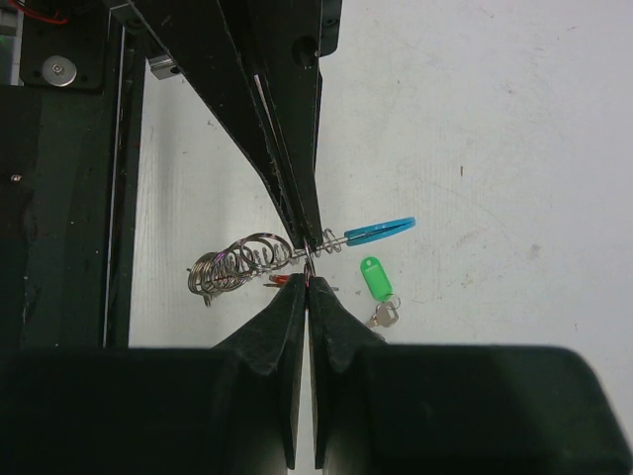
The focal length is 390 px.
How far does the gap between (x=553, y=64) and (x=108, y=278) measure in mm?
570

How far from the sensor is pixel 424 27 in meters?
0.452

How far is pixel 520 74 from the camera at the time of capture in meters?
0.475

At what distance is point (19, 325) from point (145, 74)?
0.259 m

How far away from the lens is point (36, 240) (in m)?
0.348

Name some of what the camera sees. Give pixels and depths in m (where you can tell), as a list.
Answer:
- red-tagged key [282, 281]
- green-tagged key [374, 279]: 0.407 m
- light-blue tag [381, 231]

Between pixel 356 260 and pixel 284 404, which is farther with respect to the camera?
pixel 356 260

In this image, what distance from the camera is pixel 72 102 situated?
364 mm

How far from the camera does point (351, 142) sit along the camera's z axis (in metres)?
0.420

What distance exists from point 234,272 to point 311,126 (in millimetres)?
76

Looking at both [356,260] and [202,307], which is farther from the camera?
[356,260]

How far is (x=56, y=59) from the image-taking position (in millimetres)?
359

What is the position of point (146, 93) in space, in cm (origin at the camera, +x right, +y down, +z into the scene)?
(-16.5, -14.0, 38.0)

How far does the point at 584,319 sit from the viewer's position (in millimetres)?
462

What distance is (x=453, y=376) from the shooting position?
32mm

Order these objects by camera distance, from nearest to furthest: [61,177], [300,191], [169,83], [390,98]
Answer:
[300,191] < [61,177] < [169,83] < [390,98]

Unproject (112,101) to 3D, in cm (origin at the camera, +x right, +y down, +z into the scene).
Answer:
(-19.5, -13.0, 37.3)

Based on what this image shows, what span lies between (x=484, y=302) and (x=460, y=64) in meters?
0.279
